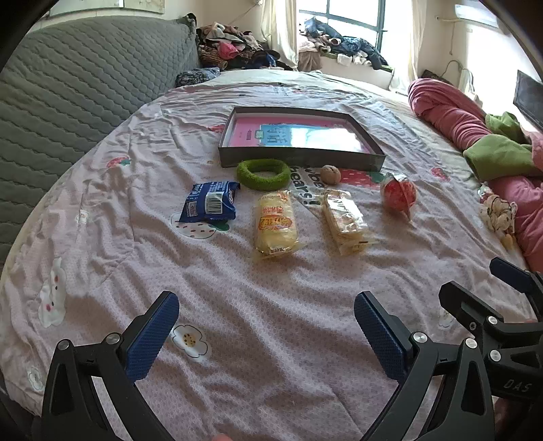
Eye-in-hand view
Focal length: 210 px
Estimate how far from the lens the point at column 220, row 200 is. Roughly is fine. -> 24 cm
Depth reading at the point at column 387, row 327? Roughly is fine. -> 7 cm
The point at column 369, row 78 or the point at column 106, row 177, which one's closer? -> the point at column 106, row 177
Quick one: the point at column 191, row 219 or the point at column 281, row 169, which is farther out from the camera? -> the point at column 281, row 169
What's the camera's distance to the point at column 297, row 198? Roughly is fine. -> 28 cm
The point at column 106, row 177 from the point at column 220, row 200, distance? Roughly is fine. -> 28 cm
